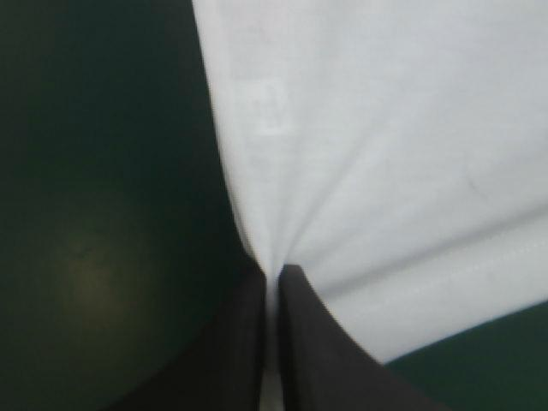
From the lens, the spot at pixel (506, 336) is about 19.9 cm away.
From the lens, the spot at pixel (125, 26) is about 19.5 cm away.
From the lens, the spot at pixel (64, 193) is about 19.5 cm away.
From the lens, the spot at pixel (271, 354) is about 10.9 cm away.
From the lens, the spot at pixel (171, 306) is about 19.6 cm away.
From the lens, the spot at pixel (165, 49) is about 19.5 cm away.
